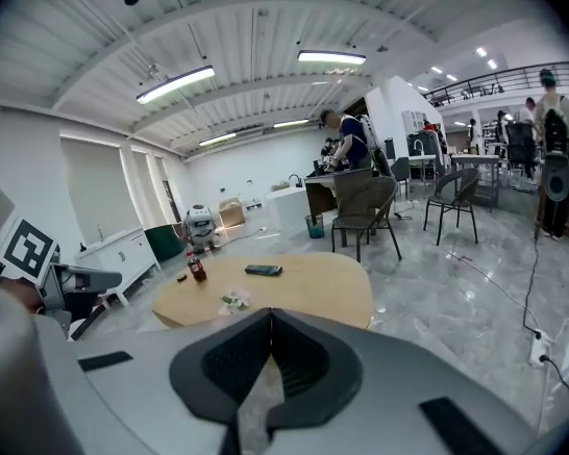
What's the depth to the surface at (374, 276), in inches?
about 42.8 inches

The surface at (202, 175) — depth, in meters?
about 4.907 meters

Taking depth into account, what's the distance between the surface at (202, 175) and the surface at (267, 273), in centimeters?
about 544.5 centimeters

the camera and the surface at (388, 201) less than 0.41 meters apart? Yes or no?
no

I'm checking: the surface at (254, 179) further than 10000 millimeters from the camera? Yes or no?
no

